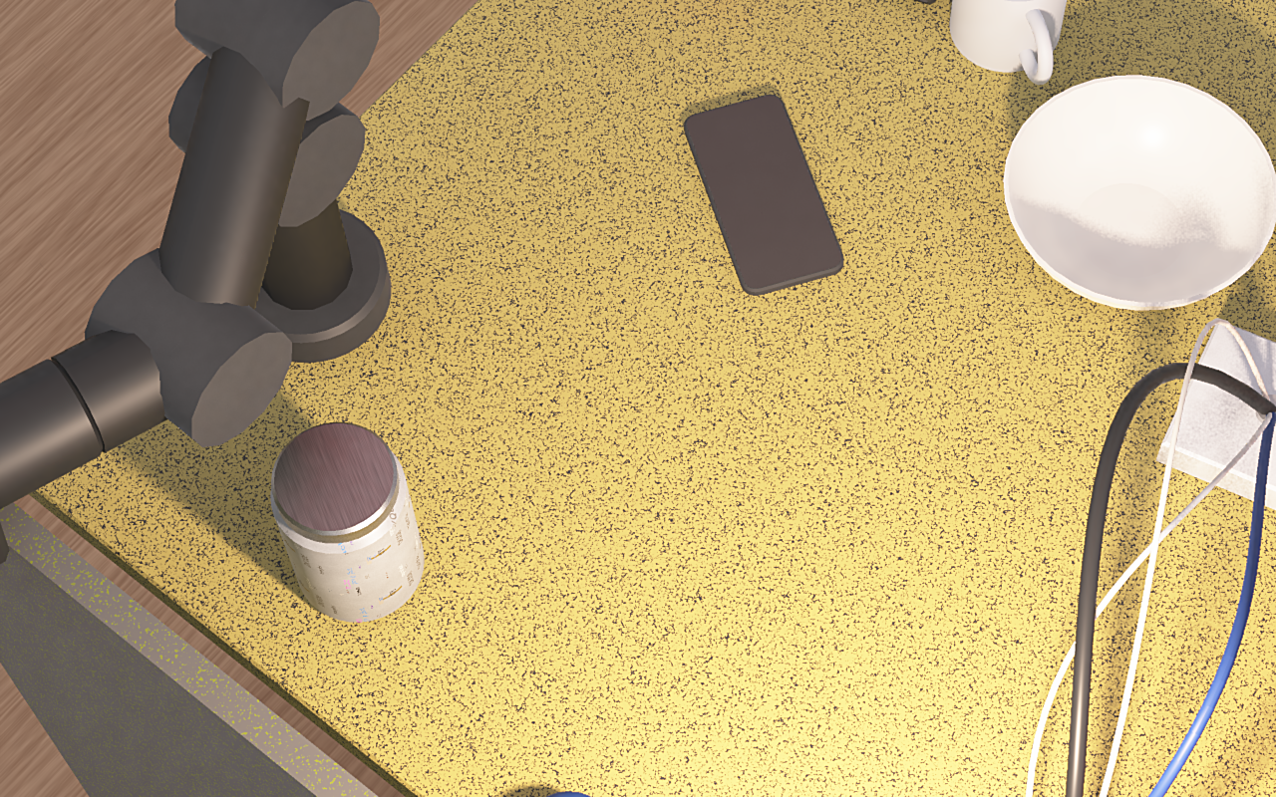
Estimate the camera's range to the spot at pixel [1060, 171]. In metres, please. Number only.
1.73
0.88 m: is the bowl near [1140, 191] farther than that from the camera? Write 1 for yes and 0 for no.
1
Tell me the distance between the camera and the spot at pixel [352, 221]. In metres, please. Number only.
1.70
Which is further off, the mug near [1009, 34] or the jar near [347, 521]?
mug
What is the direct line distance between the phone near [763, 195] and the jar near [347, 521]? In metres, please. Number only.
0.40
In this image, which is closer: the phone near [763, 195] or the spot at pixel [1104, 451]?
spot at pixel [1104, 451]
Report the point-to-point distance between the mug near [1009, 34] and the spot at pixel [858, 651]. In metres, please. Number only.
0.44
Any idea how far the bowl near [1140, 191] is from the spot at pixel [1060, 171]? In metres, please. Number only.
0.06
